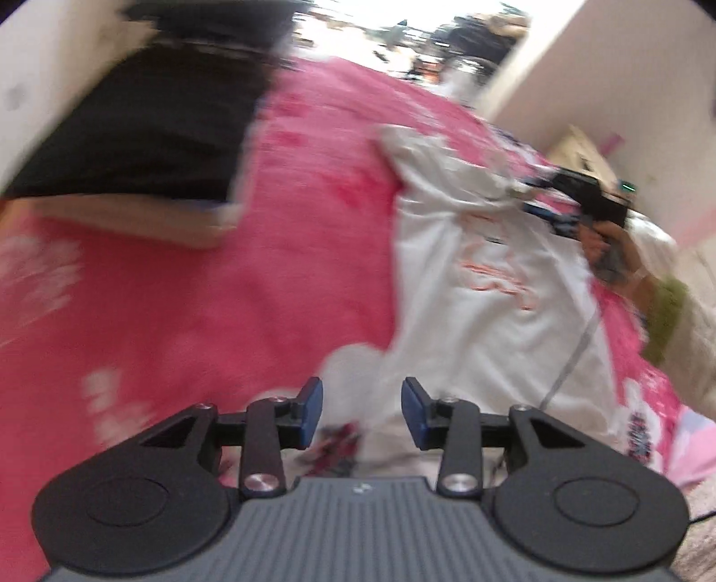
Of the spot at (x=201, y=177) and the spot at (x=188, y=416), the one with the larger depth is the spot at (x=201, y=177).
Of the spot at (x=609, y=256) and the spot at (x=167, y=455), the one with the larger depth is the spot at (x=609, y=256).
Of the spot at (x=404, y=35) and the spot at (x=558, y=478), the one with the larger depth is the spot at (x=404, y=35).
The camera's distance to the spot at (x=235, y=70) comes out to 328 mm.
From the spot at (x=558, y=478) to the spot at (x=609, y=256) it is 420 mm.
Taking depth into account, the spot at (x=404, y=35) and the spot at (x=167, y=455) are 2509 mm apart.
The distance from the spot at (x=188, y=416) to the spot at (x=201, y=177) is 189 mm.
